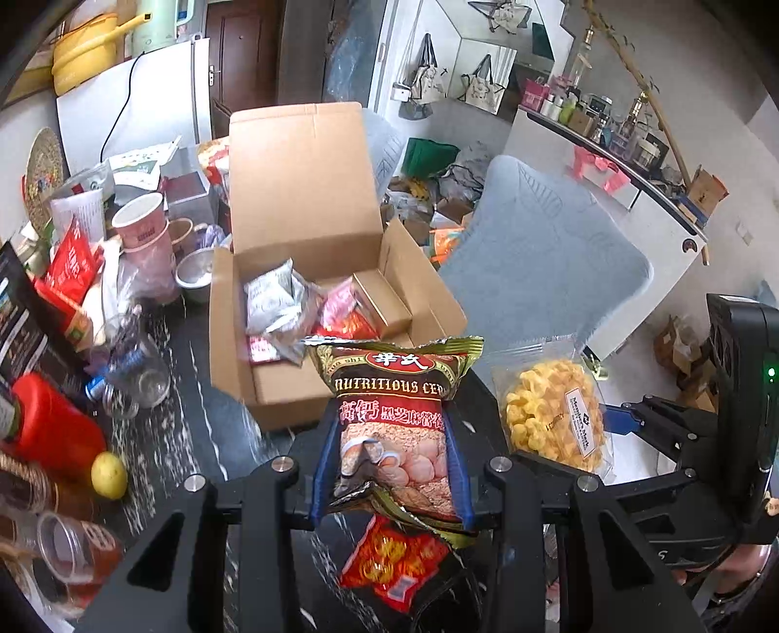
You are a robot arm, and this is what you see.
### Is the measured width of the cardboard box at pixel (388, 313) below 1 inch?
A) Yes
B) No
B

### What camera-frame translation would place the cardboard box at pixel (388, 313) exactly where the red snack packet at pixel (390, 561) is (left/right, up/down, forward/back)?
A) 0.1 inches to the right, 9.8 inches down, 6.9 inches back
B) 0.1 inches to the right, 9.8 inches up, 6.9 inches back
A

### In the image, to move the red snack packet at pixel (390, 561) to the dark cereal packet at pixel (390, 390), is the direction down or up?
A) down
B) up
B

